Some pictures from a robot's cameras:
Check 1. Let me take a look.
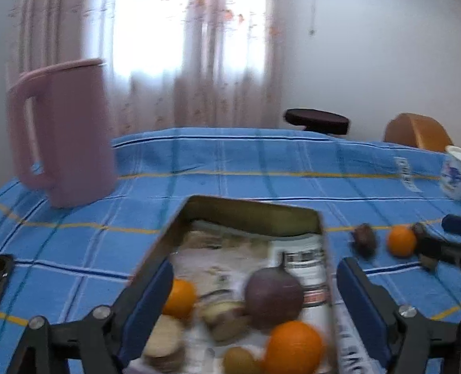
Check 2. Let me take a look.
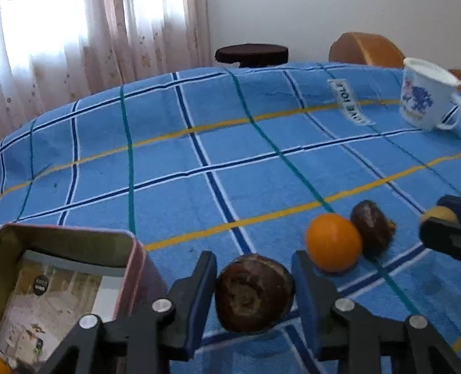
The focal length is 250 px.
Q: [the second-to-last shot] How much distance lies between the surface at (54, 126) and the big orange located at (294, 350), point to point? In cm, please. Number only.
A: 37.0
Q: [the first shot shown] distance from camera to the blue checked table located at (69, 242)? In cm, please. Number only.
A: 25.1
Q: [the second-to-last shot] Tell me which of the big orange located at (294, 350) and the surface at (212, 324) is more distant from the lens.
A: surface at (212, 324)
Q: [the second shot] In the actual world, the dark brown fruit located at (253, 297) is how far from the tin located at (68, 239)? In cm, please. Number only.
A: 12.5
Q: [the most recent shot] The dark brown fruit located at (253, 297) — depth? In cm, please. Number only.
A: 10.3
